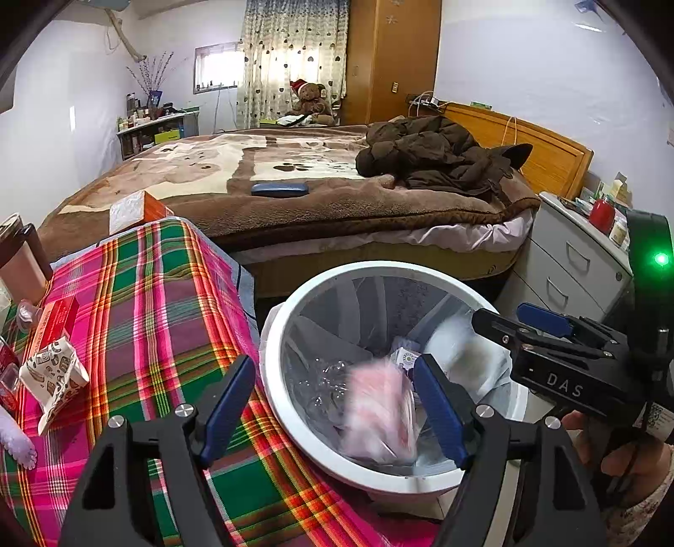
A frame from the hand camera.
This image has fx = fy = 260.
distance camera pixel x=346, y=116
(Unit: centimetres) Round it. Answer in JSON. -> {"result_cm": 201}
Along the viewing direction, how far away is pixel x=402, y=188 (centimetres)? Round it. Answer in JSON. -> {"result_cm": 72}
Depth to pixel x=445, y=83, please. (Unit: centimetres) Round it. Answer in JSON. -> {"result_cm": 132}
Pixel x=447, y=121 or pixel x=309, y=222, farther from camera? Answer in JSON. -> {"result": "pixel x=447, y=121"}
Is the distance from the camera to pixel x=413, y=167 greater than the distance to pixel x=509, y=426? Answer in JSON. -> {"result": true}
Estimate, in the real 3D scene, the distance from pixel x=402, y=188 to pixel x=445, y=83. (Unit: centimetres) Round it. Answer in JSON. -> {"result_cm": 149}
